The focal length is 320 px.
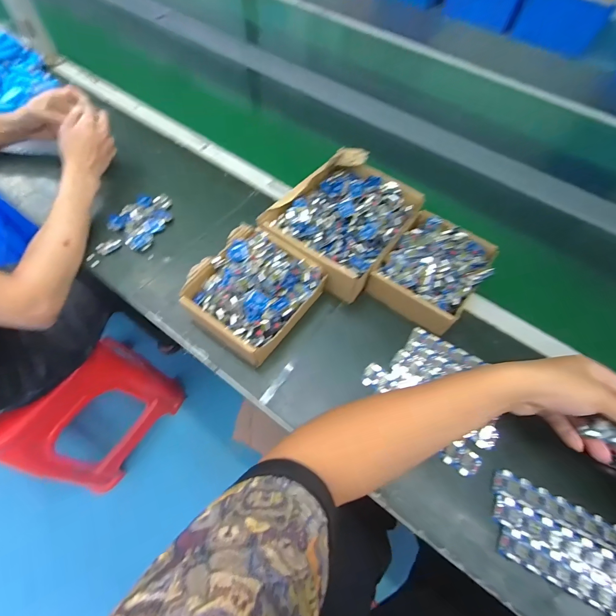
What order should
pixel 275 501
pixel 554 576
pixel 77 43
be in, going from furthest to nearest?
pixel 77 43 > pixel 554 576 > pixel 275 501

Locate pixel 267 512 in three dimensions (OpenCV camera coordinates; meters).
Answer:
(-0.030, 0.152, 0.238)

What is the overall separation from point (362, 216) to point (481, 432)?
35.3cm

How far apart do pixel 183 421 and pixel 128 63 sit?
2.084 metres

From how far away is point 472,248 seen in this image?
49.9cm

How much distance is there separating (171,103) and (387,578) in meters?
2.681

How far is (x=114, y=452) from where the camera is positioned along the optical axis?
3.364ft

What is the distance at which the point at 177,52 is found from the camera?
1.893m

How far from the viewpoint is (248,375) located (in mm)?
450

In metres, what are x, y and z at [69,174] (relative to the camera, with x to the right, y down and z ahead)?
(-0.395, -0.222, 0.530)

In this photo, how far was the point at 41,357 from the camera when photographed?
0.631 m

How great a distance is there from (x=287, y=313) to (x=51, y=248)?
37.4 centimetres

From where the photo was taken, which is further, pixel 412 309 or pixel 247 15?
pixel 247 15

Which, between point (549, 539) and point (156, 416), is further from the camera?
point (156, 416)

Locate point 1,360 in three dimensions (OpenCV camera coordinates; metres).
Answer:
(-0.550, 0.094, 0.574)

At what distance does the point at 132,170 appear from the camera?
674 millimetres

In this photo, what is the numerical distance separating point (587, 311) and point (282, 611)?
2.972ft

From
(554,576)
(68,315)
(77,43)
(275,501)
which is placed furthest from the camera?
(77,43)

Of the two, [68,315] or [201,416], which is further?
[201,416]

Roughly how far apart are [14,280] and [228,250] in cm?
29.5

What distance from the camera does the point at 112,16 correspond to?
171.8 centimetres

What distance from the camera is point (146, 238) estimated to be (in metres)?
0.541

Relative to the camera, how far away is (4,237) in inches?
35.31
